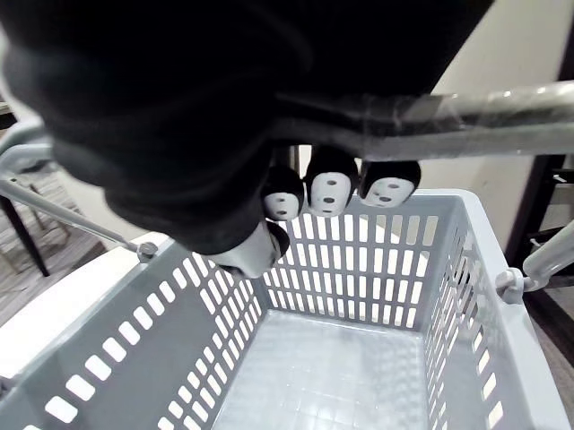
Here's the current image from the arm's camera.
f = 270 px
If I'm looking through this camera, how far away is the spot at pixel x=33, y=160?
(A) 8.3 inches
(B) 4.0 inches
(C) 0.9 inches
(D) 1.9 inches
B
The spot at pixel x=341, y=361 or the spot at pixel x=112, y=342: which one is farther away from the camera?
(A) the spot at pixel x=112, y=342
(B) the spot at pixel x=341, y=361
B
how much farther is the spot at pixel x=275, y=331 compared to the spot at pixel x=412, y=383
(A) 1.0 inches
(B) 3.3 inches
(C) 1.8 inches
B
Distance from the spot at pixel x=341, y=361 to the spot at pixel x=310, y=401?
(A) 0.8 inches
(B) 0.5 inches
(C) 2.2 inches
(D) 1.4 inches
C
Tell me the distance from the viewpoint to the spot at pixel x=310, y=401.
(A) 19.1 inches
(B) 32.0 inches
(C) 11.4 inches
C
